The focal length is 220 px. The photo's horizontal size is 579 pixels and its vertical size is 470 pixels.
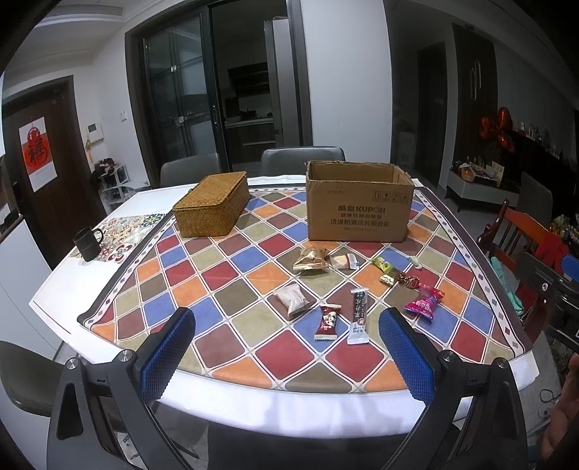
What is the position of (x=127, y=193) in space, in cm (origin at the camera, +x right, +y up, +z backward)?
(-155.4, 51.4, -173.2)

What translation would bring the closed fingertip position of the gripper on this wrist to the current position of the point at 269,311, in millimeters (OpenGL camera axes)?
(-30, -78, -238)

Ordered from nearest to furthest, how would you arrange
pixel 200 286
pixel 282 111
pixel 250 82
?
pixel 200 286 → pixel 282 111 → pixel 250 82

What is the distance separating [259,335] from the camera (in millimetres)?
331

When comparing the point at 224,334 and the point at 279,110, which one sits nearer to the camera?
the point at 224,334

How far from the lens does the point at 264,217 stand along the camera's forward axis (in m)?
0.635

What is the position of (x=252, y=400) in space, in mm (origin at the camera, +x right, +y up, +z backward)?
(-47, -209, -245)

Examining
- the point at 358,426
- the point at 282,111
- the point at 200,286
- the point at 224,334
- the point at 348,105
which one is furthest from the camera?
the point at 282,111

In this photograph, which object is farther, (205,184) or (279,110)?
(279,110)

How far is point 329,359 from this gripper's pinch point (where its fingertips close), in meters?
0.213

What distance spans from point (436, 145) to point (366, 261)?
10.016ft

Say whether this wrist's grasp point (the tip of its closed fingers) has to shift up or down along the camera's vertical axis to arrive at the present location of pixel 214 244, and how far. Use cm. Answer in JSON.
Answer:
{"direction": "up", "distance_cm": 3.7}

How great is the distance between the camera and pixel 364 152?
147.6 centimetres

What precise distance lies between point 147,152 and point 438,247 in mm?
2248

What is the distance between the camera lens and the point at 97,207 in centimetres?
164.4

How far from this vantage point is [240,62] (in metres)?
2.621

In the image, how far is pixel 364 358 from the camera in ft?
0.922

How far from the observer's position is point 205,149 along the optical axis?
1.729m

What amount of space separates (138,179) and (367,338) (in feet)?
7.743

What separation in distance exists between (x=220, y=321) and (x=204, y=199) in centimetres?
33.7

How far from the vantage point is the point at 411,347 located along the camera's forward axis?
0.073 meters

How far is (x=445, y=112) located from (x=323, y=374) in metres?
3.146

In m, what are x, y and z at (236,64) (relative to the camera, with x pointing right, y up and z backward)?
(-0.814, 2.938, -2.652)

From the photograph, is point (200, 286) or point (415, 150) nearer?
point (200, 286)

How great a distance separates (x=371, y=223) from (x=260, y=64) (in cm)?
361.1

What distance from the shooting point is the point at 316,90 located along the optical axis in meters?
1.249

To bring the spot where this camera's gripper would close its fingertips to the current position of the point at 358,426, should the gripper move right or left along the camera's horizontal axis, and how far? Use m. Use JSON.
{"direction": "right", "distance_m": 0.090}
